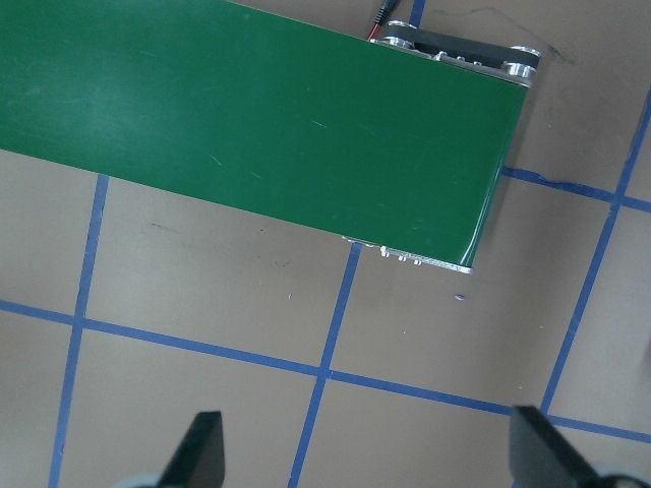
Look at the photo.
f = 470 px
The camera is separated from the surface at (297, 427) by forty-nine centimetres.
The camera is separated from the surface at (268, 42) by thirty-five centimetres.
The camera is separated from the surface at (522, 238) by forty-six centimetres.
